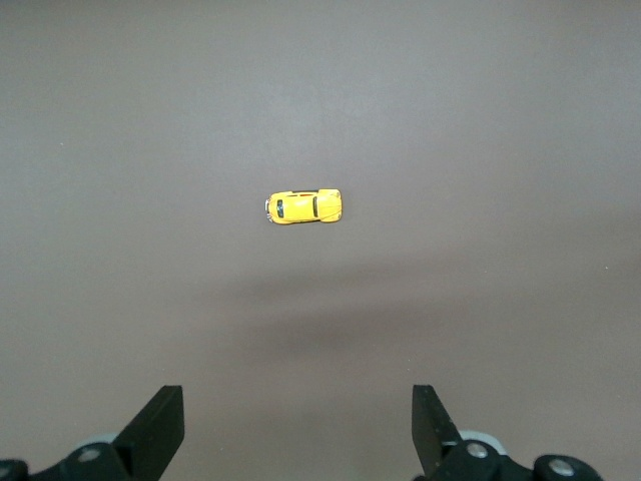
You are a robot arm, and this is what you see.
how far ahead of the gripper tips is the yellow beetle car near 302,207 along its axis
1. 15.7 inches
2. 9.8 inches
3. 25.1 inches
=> 1
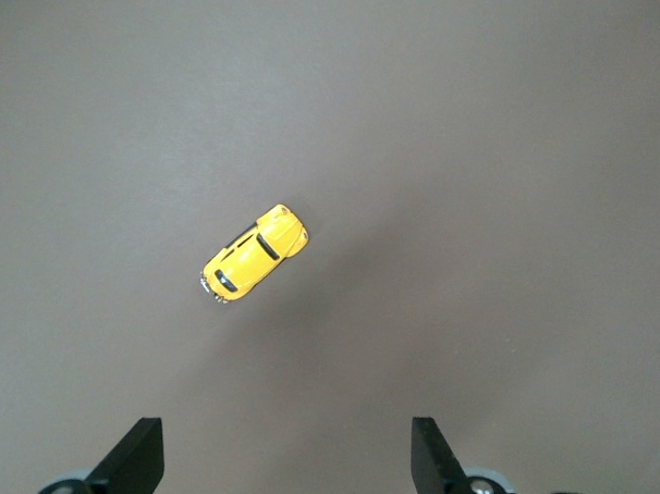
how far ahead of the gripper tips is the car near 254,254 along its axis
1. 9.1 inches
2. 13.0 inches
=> 1
